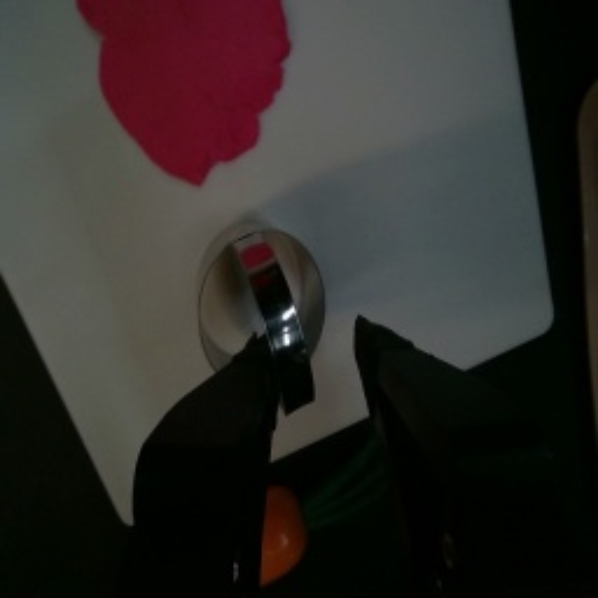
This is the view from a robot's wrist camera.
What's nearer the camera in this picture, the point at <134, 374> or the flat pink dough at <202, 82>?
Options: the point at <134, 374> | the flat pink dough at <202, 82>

the flat pink dough at <202, 82>

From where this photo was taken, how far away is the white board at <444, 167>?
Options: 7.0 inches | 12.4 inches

7.0 inches

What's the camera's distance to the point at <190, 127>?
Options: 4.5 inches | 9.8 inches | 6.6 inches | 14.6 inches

6.6 inches

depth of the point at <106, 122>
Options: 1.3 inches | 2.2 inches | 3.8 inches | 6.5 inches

6.5 inches

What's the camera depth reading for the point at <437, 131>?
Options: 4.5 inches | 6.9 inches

6.9 inches

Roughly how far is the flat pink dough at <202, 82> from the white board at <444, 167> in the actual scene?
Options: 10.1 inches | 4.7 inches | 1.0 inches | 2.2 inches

4.7 inches

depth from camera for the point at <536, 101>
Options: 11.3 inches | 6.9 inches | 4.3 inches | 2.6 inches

6.9 inches

